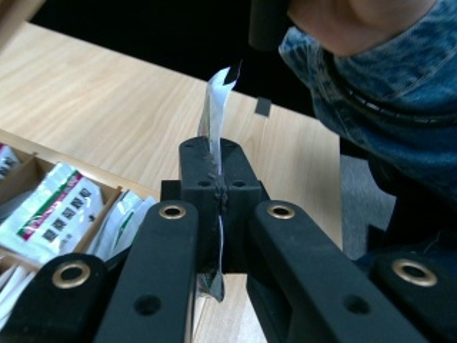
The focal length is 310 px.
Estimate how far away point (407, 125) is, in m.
0.23
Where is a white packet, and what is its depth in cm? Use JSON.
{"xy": [43, 229], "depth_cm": 18.9}
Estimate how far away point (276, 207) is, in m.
0.08
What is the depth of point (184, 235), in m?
0.07
